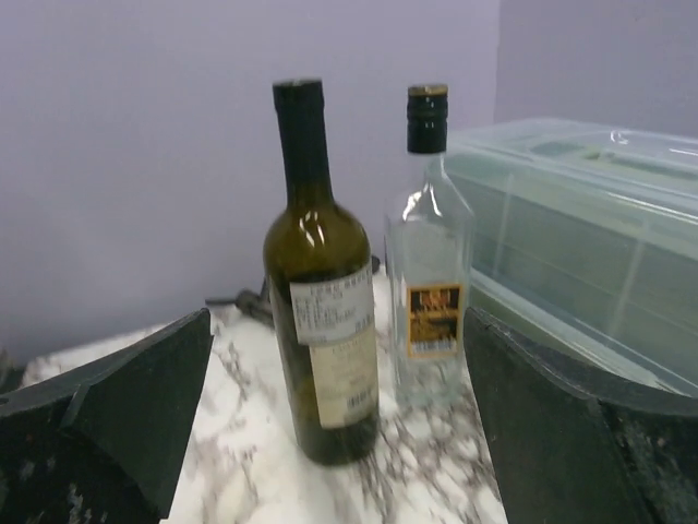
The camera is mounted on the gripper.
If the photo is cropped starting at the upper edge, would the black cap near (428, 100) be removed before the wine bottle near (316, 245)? yes
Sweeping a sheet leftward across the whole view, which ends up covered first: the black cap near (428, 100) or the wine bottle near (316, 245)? the black cap
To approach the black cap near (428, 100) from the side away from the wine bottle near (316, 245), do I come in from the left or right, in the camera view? right
